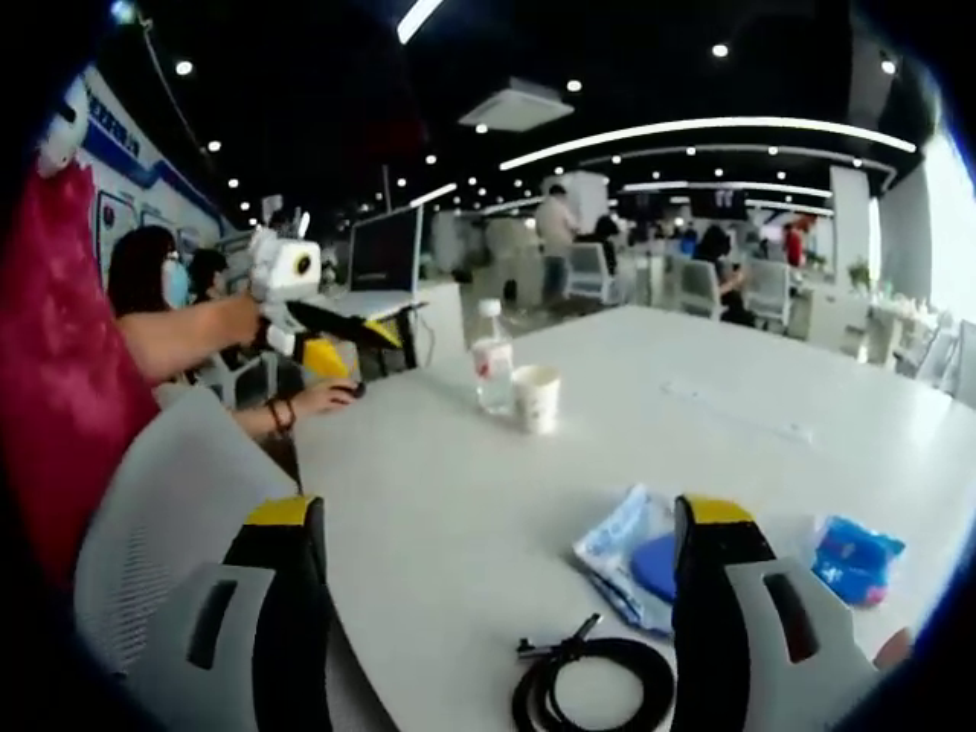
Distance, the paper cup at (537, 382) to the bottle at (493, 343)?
8.6 centimetres
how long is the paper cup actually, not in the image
9.7 centimetres
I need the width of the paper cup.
5.6 centimetres
